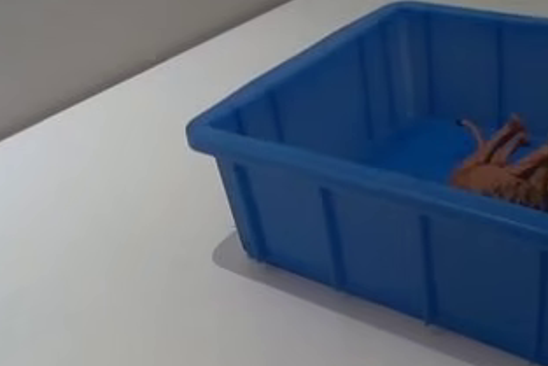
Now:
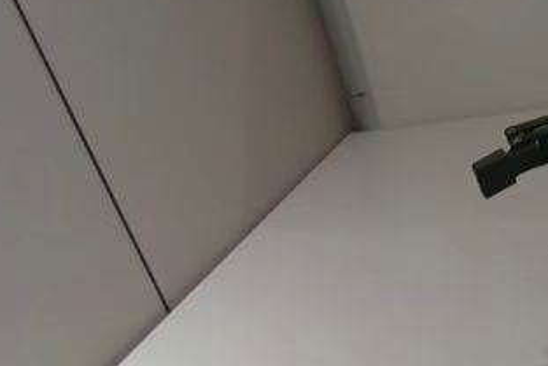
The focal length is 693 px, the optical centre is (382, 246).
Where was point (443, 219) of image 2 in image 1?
out of view
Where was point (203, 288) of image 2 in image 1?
out of view
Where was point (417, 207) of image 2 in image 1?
out of view
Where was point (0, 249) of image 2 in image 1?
out of view
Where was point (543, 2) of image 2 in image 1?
out of view
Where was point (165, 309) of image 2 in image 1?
out of view
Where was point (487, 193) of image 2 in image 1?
out of view
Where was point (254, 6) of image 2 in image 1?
out of view
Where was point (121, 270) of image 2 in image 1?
out of view
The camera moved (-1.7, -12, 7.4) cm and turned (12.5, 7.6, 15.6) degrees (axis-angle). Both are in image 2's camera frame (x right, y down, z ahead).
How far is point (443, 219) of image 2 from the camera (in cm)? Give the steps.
Match in image 1: out of view, so can't triangulate
Depth by eye ≈ 63.7 cm
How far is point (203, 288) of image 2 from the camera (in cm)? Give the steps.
Match in image 1: out of view, so can't triangulate
Depth by eye ≈ 64.5 cm
